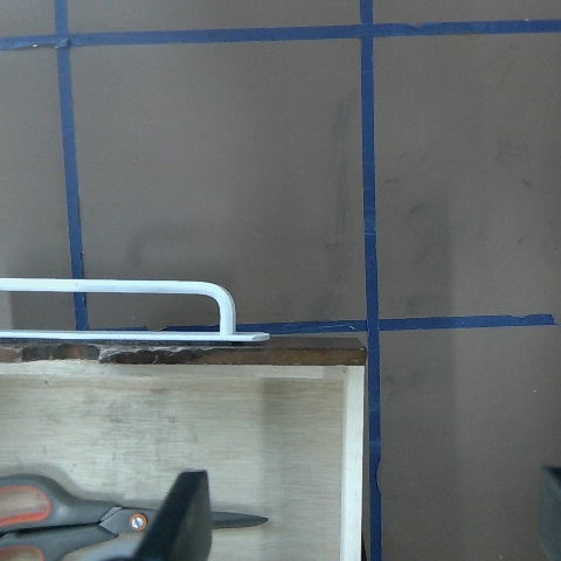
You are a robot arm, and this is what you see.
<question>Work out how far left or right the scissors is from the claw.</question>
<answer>195 mm left.</answer>
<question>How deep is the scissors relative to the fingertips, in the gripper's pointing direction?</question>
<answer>~175 mm.</answer>
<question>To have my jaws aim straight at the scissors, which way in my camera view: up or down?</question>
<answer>Down.</answer>
